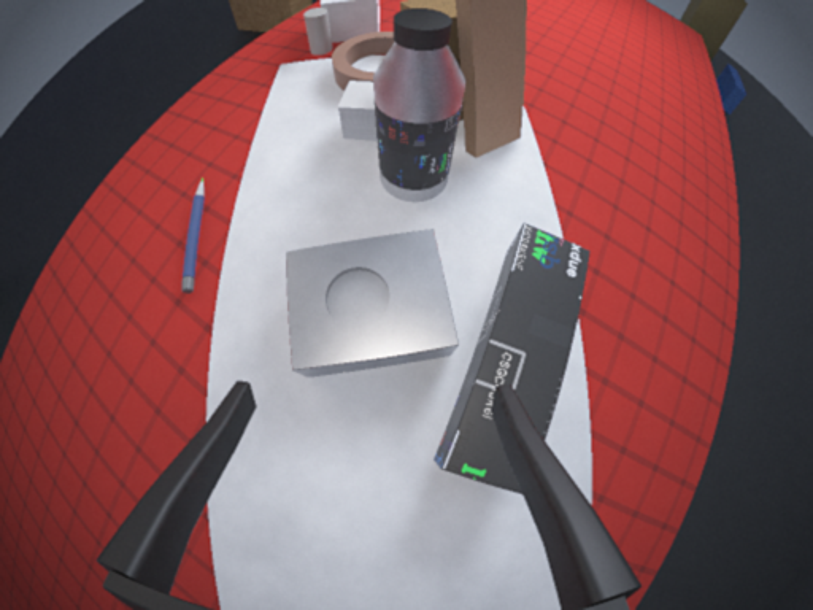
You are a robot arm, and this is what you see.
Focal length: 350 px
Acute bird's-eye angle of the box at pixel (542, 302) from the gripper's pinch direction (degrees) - 68°
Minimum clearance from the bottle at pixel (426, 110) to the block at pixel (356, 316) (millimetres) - 44 mm
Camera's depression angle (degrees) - 72°
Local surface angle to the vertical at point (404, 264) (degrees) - 90°
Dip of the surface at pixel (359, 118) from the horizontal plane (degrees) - 90°
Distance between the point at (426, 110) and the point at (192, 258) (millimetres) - 199 mm
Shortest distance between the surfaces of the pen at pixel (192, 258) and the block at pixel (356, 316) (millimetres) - 86 mm
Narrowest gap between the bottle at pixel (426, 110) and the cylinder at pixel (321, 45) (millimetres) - 195 mm
